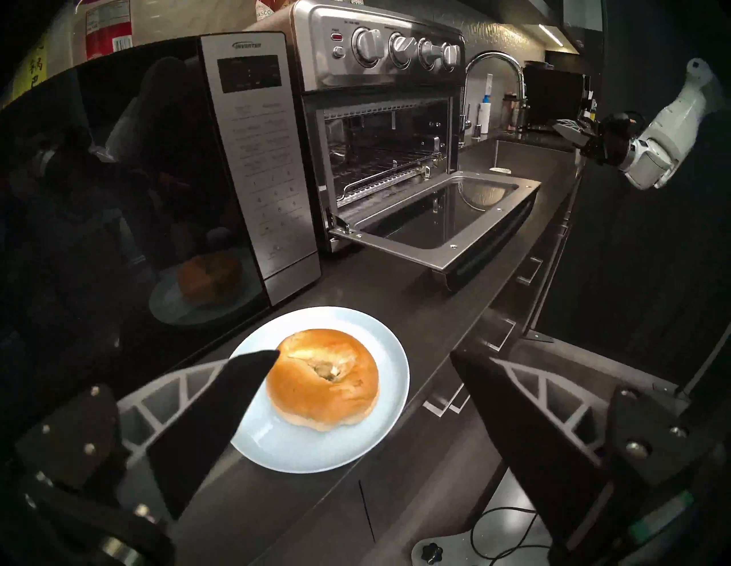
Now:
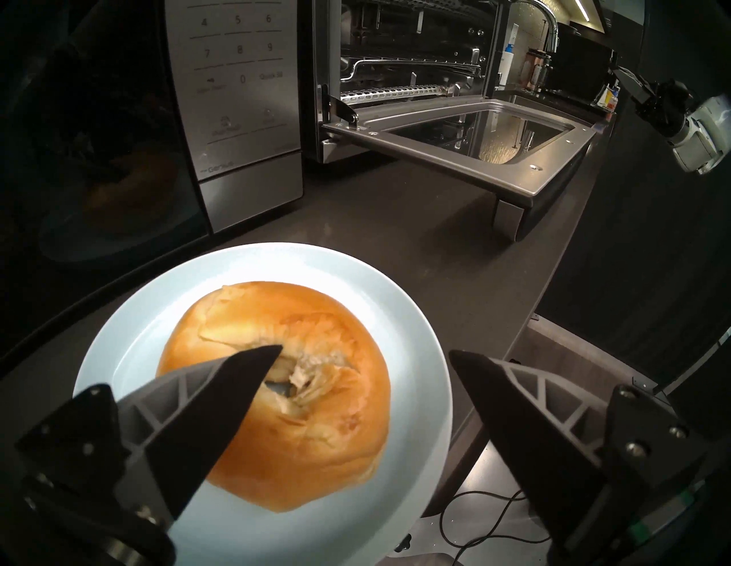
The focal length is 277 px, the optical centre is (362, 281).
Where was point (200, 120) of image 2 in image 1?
[263, 248]
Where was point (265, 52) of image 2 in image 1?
[292, 207]
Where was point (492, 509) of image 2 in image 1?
[519, 525]
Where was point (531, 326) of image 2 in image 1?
[546, 349]
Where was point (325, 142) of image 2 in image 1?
[331, 240]
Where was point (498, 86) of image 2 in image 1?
[480, 137]
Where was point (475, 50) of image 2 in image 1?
[436, 139]
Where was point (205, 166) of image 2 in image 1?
[267, 271]
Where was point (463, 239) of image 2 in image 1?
[425, 291]
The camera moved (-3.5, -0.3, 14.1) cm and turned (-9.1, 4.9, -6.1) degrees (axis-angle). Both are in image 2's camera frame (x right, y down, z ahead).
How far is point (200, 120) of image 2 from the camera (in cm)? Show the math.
In image 1: (263, 248)
Lens distortion: too large to triangulate
Estimated depth ≈ 14.7 cm
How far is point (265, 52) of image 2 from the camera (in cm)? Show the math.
In image 1: (292, 207)
Lens distortion: too large to triangulate
Estimated depth ≈ 15.1 cm
